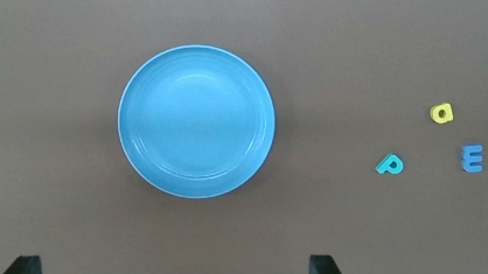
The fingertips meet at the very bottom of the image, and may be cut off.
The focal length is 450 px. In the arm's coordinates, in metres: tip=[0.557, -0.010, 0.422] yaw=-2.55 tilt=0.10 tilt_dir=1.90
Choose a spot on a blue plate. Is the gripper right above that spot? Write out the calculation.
Blue plate: pixel (195, 106)
Where the gripper would land: (205, 84)
Error right in the picture ≈ -0.014 m
Error up in the picture ≈ -0.029 m
Picture right, in the arm's axes = (cos(yaw), sin(yaw)) = (cos(-2.55), sin(-2.55)) = (-0.830, -0.558)
Picture up, in the arm's axes = (-sin(yaw), cos(yaw)) = (0.558, -0.830)
Move = error right * picture right + error up * picture up = -0.014 * (-0.830, -0.558) + (-0.029) * (0.558, -0.830) = (-0.005, 0.032) m
New position = tip + move = (0.557, -0.010) + (-0.005, 0.032) = (0.552, 0.022) m
Length of the move = sqrt((-0.005)^2 + 0.032^2) = 0.032 m
Lined up (within 0.02 m)? 0.032 >= 0.02, so no
